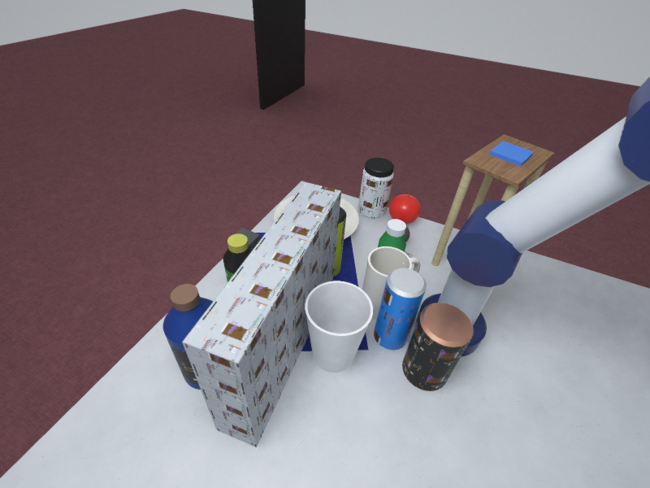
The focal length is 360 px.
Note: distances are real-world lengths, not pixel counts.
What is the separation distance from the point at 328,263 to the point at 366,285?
0.230 ft

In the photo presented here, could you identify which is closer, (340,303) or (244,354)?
(244,354)

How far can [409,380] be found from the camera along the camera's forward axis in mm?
507

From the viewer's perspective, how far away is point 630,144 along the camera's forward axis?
287mm

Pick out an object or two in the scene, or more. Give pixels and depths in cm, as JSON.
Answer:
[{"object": "jar", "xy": [375, 187], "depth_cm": 73.3}, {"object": "cup", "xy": [337, 317], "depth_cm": 53.4}, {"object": "tile", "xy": [511, 153], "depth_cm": 55.2}, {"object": "can", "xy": [399, 307], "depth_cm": 47.8}]

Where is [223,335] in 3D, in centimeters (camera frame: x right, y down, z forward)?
(-9.2, 8.3, 32.3)

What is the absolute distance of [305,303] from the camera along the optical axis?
1.525 ft

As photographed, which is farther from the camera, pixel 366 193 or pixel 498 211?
pixel 366 193

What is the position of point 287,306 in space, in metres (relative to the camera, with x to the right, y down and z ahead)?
(-0.042, 0.070, 0.401)

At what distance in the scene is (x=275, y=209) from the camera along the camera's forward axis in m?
0.767

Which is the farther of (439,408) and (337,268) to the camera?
(337,268)

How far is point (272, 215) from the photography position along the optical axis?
78.4cm

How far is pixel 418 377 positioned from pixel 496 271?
182 millimetres

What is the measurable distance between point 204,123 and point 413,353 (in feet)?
8.213

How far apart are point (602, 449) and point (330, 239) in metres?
0.446

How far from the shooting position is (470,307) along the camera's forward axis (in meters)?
0.496

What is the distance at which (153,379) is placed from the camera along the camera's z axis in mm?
497

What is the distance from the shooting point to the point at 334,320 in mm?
538
